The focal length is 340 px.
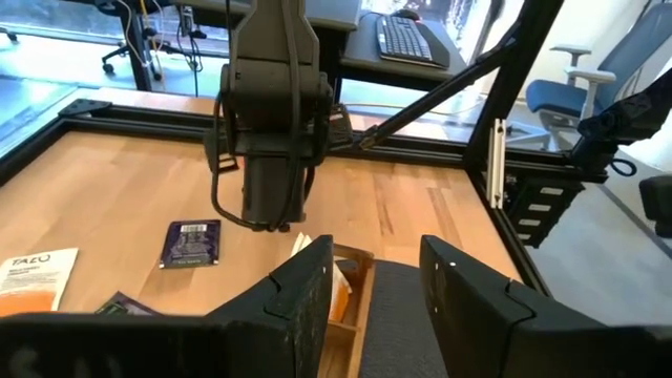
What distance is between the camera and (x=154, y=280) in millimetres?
382

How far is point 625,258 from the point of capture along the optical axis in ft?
5.602

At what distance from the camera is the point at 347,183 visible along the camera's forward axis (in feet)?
1.870

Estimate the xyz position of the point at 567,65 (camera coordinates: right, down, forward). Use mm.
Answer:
(1668, -926, 2454)

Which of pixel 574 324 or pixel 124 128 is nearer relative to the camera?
pixel 574 324

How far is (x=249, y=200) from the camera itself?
30.1 centimetres

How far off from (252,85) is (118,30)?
3613mm

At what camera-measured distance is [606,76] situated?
1896 millimetres

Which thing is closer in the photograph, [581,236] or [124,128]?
[124,128]

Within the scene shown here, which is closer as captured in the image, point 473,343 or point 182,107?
point 473,343

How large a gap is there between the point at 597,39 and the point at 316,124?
3.477m

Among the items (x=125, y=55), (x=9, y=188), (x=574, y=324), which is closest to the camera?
(x=574, y=324)

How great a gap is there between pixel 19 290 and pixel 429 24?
126.2 cm

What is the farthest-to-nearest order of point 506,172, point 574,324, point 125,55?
point 125,55 > point 506,172 > point 574,324

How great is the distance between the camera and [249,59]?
9.38 inches

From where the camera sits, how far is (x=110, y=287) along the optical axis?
36.9 centimetres

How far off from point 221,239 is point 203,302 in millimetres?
94

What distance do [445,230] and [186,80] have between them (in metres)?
2.294

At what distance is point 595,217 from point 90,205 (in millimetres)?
2364

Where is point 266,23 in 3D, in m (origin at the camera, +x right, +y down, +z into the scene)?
(-0.052, -0.121, 0.242)

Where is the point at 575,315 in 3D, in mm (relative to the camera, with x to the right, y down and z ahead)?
(44, 23, 62)

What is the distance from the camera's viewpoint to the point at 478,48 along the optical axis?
330.4 cm

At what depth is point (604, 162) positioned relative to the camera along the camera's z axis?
64.6 centimetres
